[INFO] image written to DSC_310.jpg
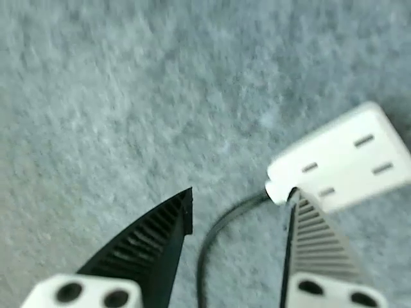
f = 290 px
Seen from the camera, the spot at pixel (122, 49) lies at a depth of 157 millimeters.
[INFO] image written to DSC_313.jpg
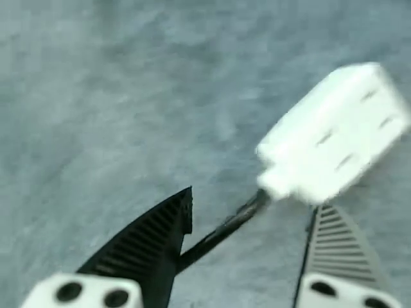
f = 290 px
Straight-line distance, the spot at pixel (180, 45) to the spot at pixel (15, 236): 135 millimeters.
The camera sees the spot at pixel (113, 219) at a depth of 149 millimeters.
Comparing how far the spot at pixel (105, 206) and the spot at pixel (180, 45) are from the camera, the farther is the spot at pixel (105, 206).
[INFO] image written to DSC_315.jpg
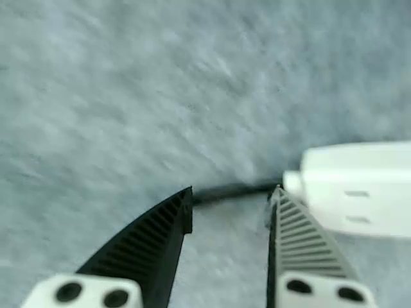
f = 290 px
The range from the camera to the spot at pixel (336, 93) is 98 millimeters.
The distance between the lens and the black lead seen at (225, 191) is 118 millimeters.
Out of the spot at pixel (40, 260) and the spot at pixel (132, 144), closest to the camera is the spot at pixel (132, 144).
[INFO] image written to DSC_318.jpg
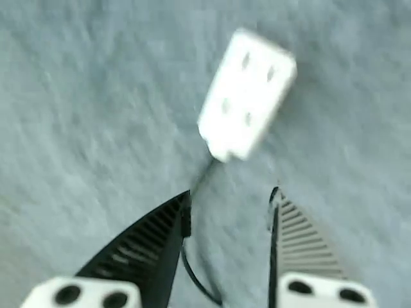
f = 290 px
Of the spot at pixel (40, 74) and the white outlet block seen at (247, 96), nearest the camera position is the white outlet block seen at (247, 96).
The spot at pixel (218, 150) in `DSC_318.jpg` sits 148 millimeters from the camera.
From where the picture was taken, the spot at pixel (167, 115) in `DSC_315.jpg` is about 99 millimeters away.
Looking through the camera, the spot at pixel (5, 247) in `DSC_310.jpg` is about 289 millimeters away.
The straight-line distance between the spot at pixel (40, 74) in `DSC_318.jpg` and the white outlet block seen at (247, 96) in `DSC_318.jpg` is 117 millimeters.
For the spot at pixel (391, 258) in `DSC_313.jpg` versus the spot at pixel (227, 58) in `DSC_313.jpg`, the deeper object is the spot at pixel (391, 258) in `DSC_313.jpg`.
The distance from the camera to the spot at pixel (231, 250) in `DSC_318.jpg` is 187 millimeters.
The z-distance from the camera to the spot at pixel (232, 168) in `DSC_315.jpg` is 112 millimeters.
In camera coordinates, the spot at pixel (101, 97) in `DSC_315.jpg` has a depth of 95 millimeters.
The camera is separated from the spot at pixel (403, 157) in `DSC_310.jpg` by 116 millimeters.
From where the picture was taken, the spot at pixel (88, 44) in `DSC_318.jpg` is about 152 millimeters away.
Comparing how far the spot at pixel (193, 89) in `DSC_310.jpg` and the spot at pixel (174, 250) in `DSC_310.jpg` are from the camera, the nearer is the spot at pixel (174, 250) in `DSC_310.jpg`.
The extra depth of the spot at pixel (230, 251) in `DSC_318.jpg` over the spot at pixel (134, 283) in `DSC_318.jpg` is 108 millimeters.
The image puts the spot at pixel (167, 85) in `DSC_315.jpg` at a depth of 94 millimeters.
